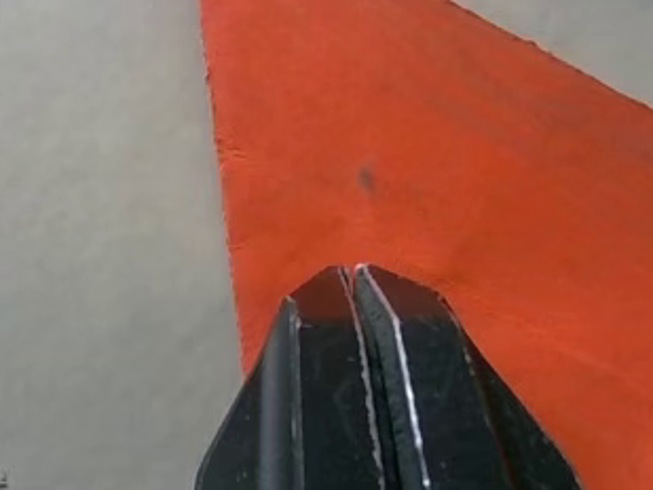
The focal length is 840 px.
Prompt: I'd like to know the distance between the point at x=129, y=241 and the point at x=381, y=13. (in millimetres) Digits only.
Response: 49

Prompt: Estimate the distance from the camera to the point at x=5, y=110. (in millimetres) Digits only.
Response: 116

Prompt: Tell me the distance between the camera and the point at x=381, y=13. (in millimetres) Digits only.
Response: 122

Prompt: Compute the depth of the point at x=618, y=121 in camera coordinates. (in millimetres) Digits only.
Response: 117

Prompt: Guess how far the point at x=381, y=191 is from the lens. (in millimetres) Digits only.
Response: 108

Prompt: What depth does the camera see the point at x=229, y=22 at in millimetres? Digits only.
Response: 122

Prompt: How far is the point at x=129, y=241 from me, looking through this camera in millimetres? Digits only.
Response: 107

Prompt: Length of the straight line joining the point at x=5, y=110 and the point at x=381, y=191 in millimetres? Digits only.
Response: 54

